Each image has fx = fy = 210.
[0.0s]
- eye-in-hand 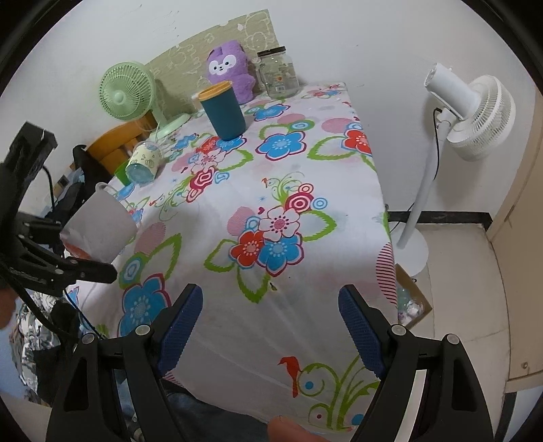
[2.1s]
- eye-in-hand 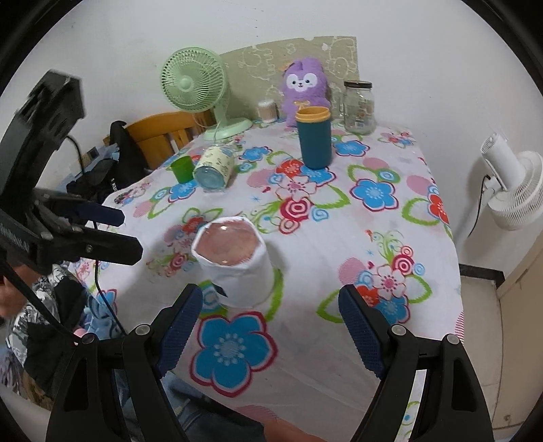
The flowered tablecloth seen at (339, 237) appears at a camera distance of 25.0 cm.
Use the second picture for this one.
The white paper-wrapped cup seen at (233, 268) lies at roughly 16.3 cm from the camera.
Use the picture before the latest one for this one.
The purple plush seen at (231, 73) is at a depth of 45.8 cm.
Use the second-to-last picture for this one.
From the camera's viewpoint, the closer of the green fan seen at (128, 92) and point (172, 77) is the green fan seen at (128, 92).
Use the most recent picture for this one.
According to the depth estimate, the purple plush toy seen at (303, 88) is 47.6 cm from the camera.
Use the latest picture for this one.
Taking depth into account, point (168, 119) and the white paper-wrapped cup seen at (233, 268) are 90.6 cm apart.
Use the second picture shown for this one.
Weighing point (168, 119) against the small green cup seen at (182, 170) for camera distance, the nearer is the small green cup seen at (182, 170).
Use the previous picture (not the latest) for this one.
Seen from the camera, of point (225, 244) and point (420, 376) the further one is point (420, 376).
